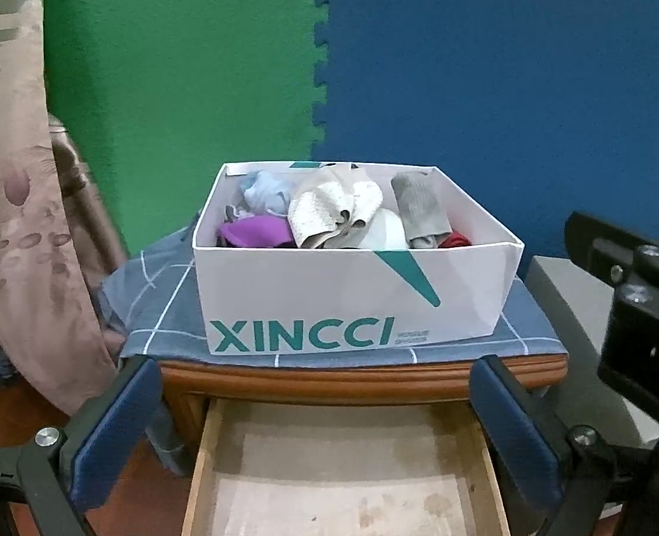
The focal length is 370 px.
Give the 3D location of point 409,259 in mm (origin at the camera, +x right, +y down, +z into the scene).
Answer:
(63, -6, 283)

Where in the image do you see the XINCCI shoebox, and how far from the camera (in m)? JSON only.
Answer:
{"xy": [352, 299], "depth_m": 0.300}

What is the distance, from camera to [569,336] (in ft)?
1.50

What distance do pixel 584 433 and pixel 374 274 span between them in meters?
0.23

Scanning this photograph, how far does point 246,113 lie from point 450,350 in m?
0.53

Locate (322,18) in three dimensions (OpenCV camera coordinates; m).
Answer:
(-0.009, -0.415, 0.508)

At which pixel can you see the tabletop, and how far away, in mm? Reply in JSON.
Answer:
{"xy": [365, 373], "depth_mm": 321}

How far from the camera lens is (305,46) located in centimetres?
54.1

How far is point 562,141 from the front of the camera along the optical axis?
576mm

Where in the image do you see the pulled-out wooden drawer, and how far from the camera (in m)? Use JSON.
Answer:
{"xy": [348, 484], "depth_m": 0.426}

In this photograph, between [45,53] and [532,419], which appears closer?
[532,419]

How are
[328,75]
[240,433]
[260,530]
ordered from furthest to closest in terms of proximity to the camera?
[328,75] > [240,433] > [260,530]

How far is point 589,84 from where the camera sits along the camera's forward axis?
50.1 cm

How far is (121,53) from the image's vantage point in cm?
54.2

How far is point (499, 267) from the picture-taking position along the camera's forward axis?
1.016ft

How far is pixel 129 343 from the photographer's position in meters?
0.32

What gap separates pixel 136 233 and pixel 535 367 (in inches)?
30.77

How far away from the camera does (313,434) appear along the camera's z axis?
490mm

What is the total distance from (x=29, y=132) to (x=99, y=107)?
175 millimetres

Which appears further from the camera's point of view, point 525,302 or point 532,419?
point 525,302
